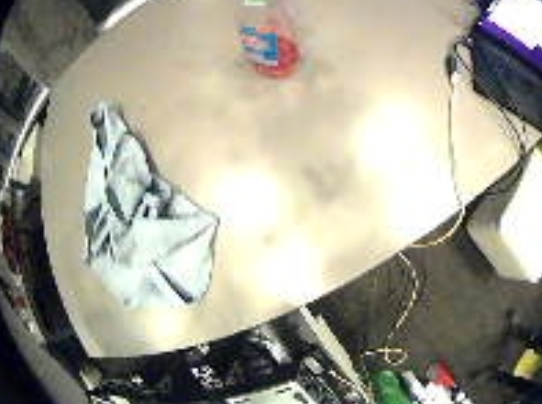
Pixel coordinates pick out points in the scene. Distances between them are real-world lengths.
point-to-point distance the spot at pixel (160, 180)–the spot at pixel (469, 81): 26.8 inches.
Euclidean the spot at pixel (298, 287)–the spot at pixel (279, 78): 14.1 inches.
lens-to-spot at pixel (383, 50) distance: 12.4 inches.
range to the spot at pixel (298, 287): 12.4 inches.
estimated depth of the spot at pixel (469, 81): 10.5 inches.
